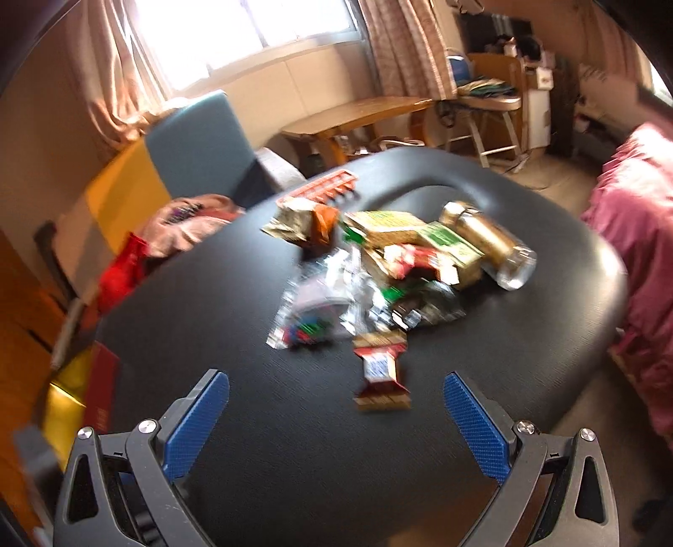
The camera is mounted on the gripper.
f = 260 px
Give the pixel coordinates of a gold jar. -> x=490, y=240
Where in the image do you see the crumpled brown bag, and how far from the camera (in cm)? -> x=303, y=219, 30.9 centimeters
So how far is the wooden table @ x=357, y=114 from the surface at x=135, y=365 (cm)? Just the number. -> 101.3
